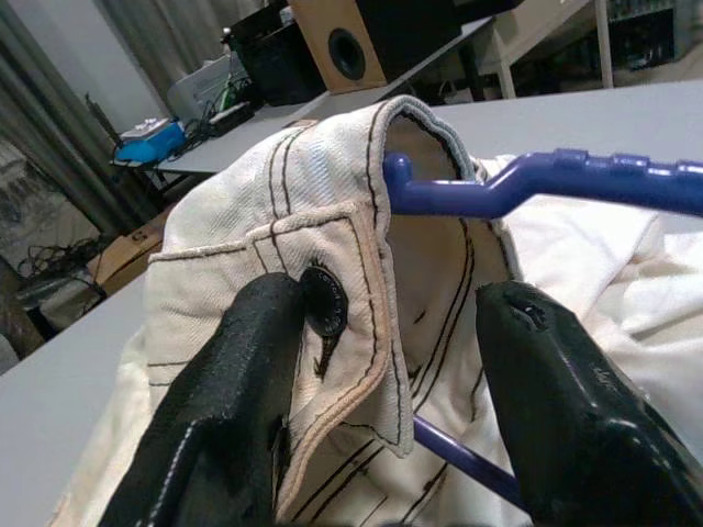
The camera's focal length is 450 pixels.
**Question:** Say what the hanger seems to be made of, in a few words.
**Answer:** plastic

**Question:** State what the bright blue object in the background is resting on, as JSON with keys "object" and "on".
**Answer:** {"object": "bright blue object", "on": "table"}

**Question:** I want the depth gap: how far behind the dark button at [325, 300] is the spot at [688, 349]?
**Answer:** ~9.3 centimeters

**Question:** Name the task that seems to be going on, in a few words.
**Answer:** handling a garment on a hanger

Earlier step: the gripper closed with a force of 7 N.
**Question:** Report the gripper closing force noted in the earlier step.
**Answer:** 7 N

